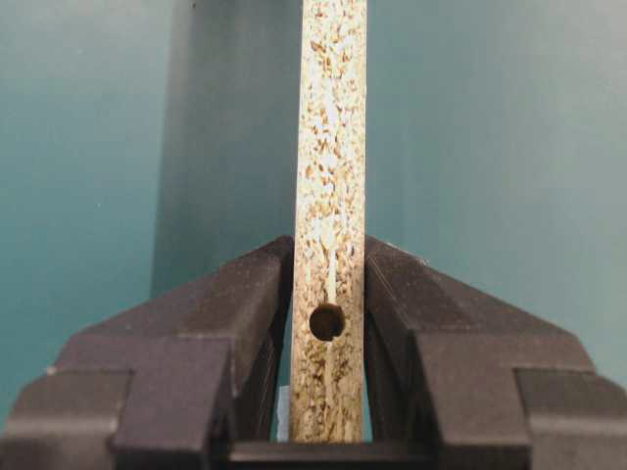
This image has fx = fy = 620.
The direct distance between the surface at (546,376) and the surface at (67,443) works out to 5.3 centimeters.
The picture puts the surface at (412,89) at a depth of 19.1 centimeters.
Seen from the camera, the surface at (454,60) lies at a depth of 19.4 centimeters.
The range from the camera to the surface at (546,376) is 7.2 centimeters.
